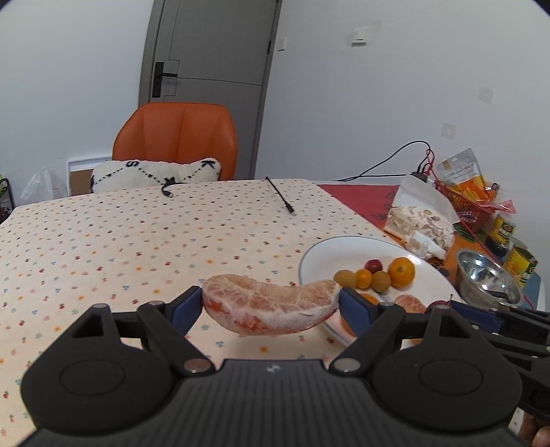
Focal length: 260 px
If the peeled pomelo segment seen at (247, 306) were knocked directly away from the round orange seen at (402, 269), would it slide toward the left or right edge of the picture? left
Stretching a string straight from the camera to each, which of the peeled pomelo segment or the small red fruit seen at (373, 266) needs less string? the peeled pomelo segment
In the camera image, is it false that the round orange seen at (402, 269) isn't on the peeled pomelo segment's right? yes
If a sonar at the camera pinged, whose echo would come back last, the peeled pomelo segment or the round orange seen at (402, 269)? the round orange
